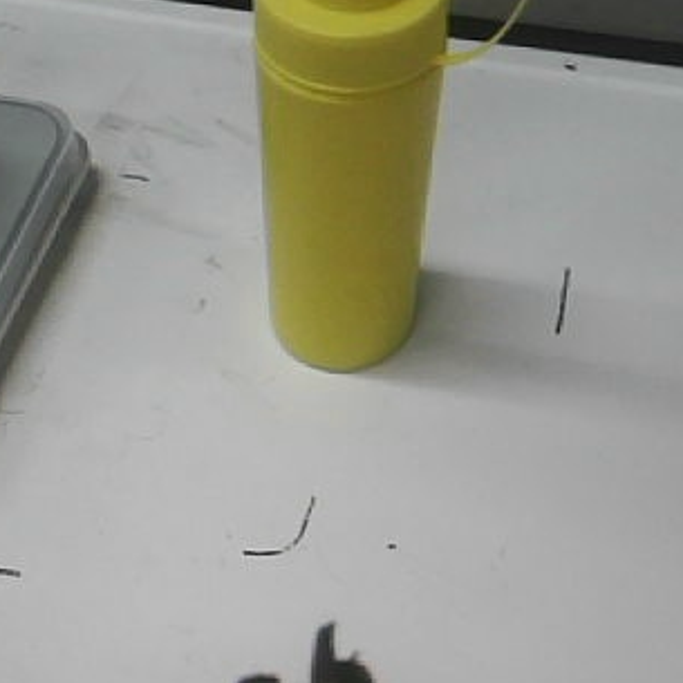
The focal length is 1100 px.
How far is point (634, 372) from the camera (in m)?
0.467
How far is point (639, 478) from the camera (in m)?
0.438
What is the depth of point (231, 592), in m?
0.412
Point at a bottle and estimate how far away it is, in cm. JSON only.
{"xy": [350, 16], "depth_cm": 33.3}
